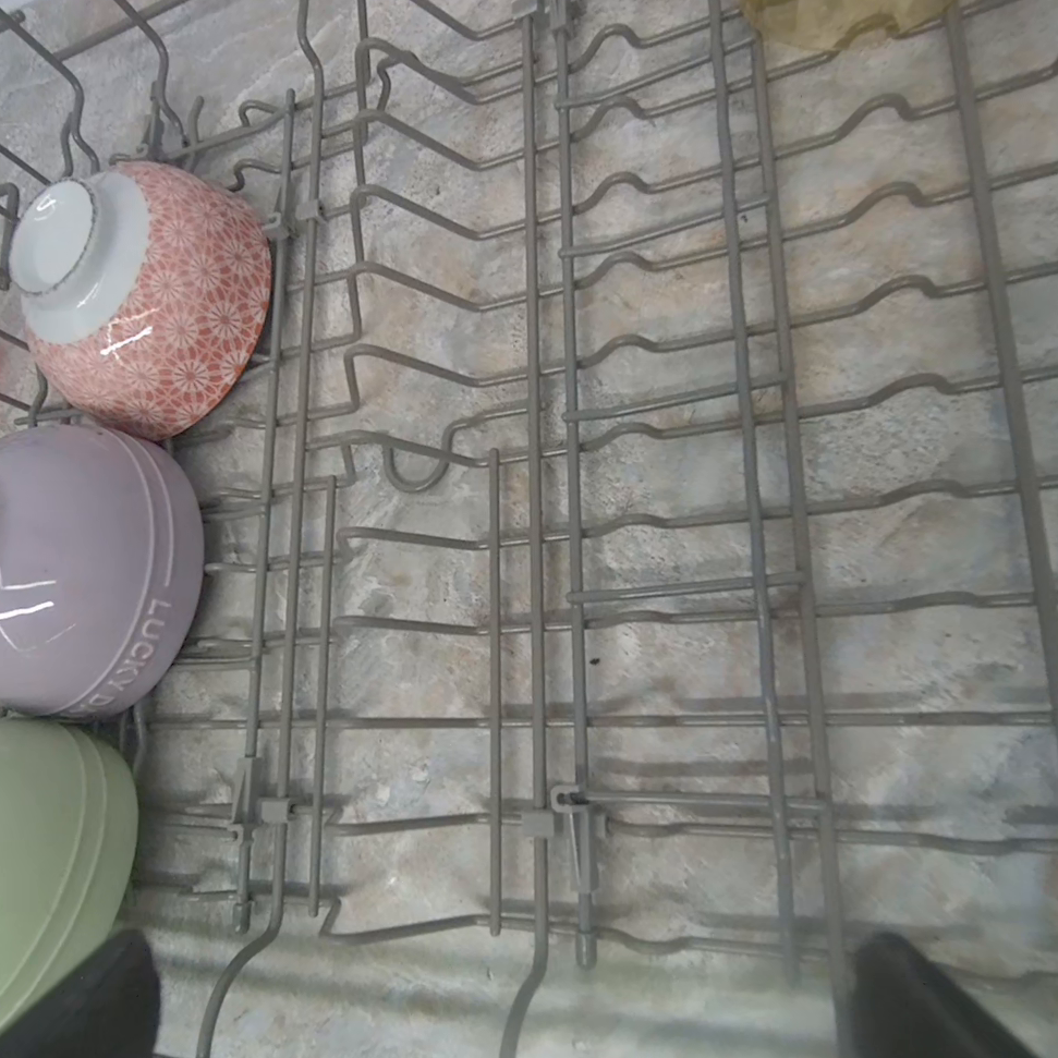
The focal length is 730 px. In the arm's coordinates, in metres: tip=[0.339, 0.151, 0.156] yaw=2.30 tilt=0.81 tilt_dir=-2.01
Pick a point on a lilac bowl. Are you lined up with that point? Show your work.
Lilac bowl: at (56, 534)
Spot straight below the gripper: (674, 851)
Error right in the image ≈ -0.197 m
Error up in the image ≈ 0.097 m
Image right, in the arm's axes = (cos(yaw), sin(yaw)) = (cos(2.30), sin(2.30)) = (-0.666, 0.746)
Image up, in the arm's axes = (-sin(yaw), cos(yaw)) = (-0.746, -0.666)
Move = error right × image right + error up × image up = -0.197 × (-0.666, 0.746) + 0.097 × (-0.746, -0.666) = (0.059, -0.212) m
Target = tip + move = (0.339, 0.151) + (0.059, -0.212) = (0.398, -0.061) m
Length of the move = √(0.059² + (-0.212)²) = 0.220 m
Lined up (within 0.02 m)? 0.220 ≥ 0.02, so no
